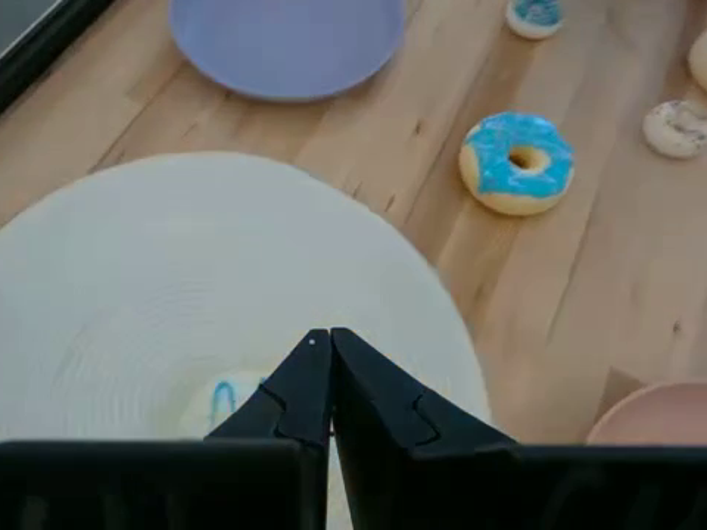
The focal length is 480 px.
(1) If you edit the photo so the white donut at 676,124 and the mini blue sprinkled donut at 516,155 trade places, would the white donut at 676,124 then be on the left or right of the mini blue sprinkled donut at 516,155?
[1] right
[2] left
Solution: [2] left
(2) If the white donut at 676,124 were nudged slightly to the right in the image, would the gap between it and the mini blue sprinkled donut at 516,155 in the photo shrink?
[1] yes
[2] no
Solution: [2] no
